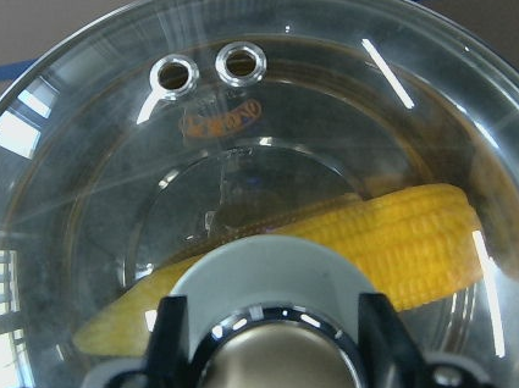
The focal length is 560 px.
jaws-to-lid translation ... 1 inch left; 2 inches up; 4 inches forward
